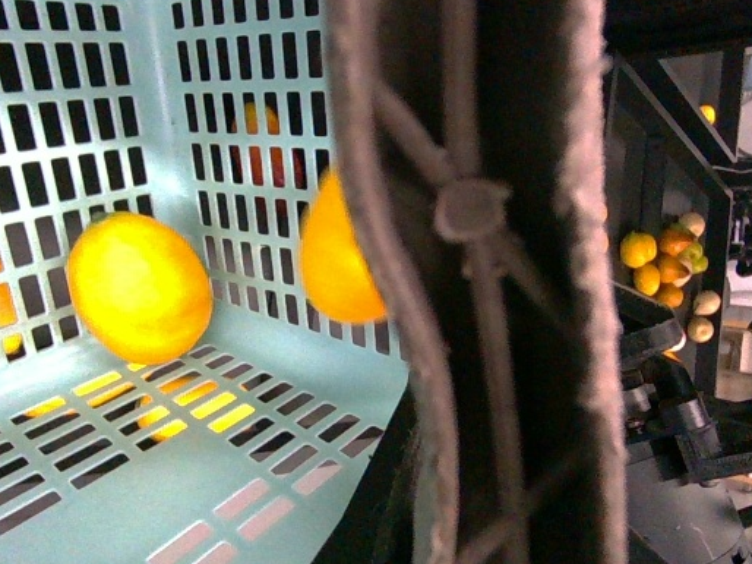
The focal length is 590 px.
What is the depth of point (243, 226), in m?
0.319
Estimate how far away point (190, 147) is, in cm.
31.9
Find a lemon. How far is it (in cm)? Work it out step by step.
Pixel: (141, 286)
Edge pixels: (84, 232), (195, 344)
Size in pixels = √((195 − 84)² + (344 − 232)²) = 158 px
Real size ≈ 8.0 cm
Depth = focal length × real size ÷ size in pixels = 590 × 8.0 ÷ 158 = 29.9 cm
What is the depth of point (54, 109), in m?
0.282
